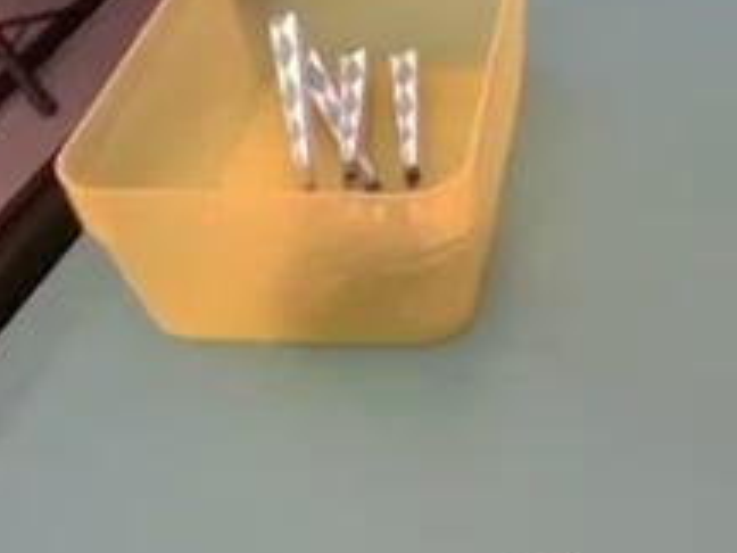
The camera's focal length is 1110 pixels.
farther from camera: the point at (458, 363) or the point at (544, 196)? Answer in a sentence. -> That's the point at (544, 196).
farther from camera: the point at (151, 329) or the point at (656, 541)? Answer in a sentence. -> That's the point at (151, 329).
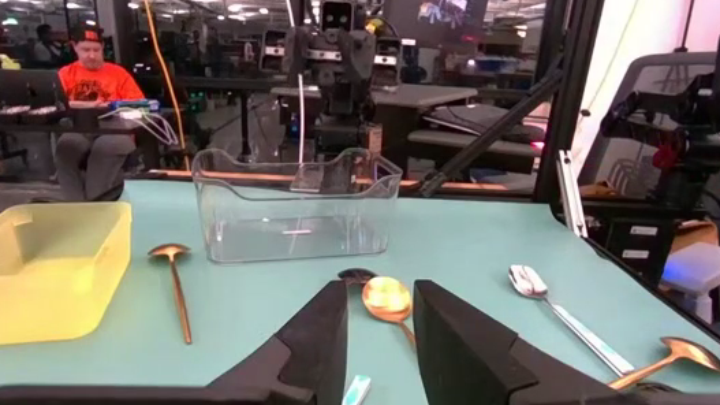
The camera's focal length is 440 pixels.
farther from camera: the point at (191, 196) or the point at (422, 335)? Answer in a sentence. -> That's the point at (191, 196).
farther from camera: the point at (164, 155) or the point at (119, 11)? Answer in a sentence. -> That's the point at (119, 11).
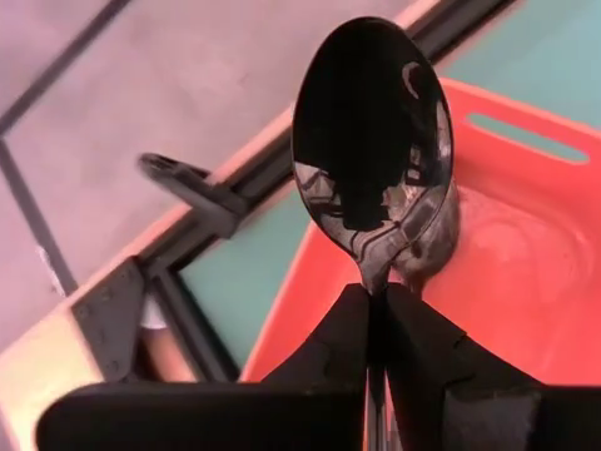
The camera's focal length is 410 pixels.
farther from camera: the point at (493, 84) or the point at (215, 123)? Answer in a sentence. -> That's the point at (215, 123).
farther from camera: the point at (231, 59) or the point at (194, 247)? Answer in a sentence. -> That's the point at (231, 59).
